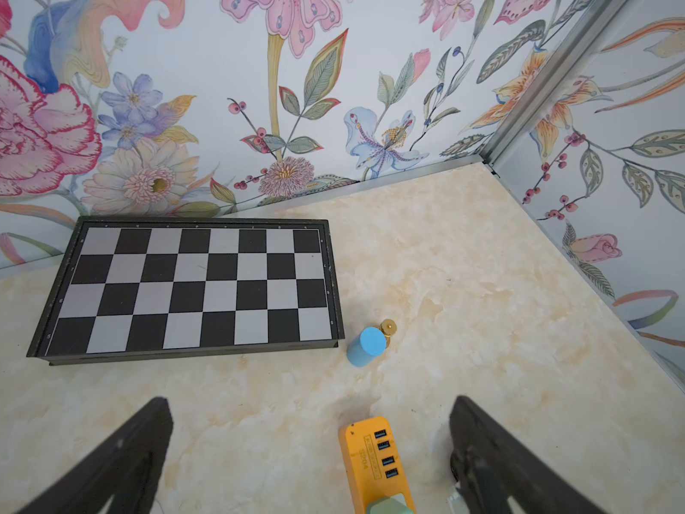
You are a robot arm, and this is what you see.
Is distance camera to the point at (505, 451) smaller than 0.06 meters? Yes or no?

no

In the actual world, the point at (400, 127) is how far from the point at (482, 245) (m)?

0.227

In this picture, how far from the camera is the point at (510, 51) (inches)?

17.6

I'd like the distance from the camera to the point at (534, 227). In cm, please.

55.6

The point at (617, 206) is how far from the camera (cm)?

52.6

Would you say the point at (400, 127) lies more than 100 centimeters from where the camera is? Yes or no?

no

